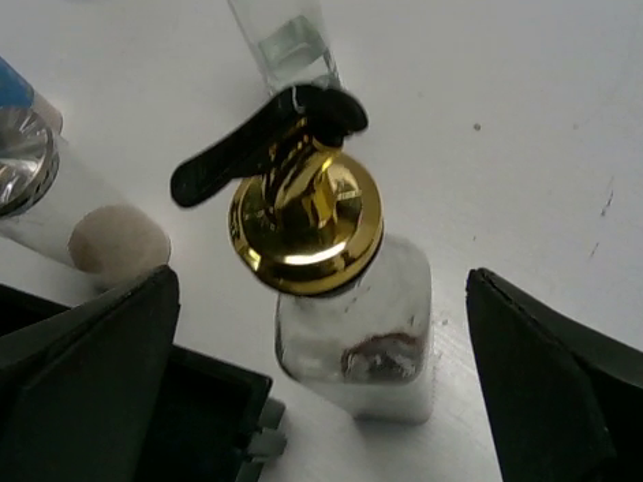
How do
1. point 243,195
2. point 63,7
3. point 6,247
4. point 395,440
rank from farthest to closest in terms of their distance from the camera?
point 63,7 → point 6,247 → point 395,440 → point 243,195

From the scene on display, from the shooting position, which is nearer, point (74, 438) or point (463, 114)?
point (74, 438)

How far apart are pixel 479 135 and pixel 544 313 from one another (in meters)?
0.327

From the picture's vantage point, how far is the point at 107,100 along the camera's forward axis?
499 millimetres

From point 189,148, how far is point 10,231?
0.184m

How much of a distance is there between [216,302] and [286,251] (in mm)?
296

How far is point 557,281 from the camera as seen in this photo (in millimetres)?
355

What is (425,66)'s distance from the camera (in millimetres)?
442

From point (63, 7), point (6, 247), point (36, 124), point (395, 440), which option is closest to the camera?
point (36, 124)

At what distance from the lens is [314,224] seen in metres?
0.114

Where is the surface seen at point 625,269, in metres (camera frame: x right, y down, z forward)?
(0.204, 0.019, 0.349)

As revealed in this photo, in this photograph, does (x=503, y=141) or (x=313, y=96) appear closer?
(x=313, y=96)

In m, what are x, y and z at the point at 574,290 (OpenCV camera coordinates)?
(0.169, 0.033, 0.351)

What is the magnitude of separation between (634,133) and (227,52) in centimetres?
35.1

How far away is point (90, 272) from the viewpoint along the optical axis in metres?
0.375

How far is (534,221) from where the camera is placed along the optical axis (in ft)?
1.226

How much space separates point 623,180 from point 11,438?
39.9cm

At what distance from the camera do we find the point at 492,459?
0.324 metres

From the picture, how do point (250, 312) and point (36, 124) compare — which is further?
point (250, 312)

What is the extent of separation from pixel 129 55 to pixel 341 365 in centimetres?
44.3

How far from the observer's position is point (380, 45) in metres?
0.460

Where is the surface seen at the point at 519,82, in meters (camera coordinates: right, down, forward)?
(0.160, -0.128, 0.419)

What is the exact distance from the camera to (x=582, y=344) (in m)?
0.089
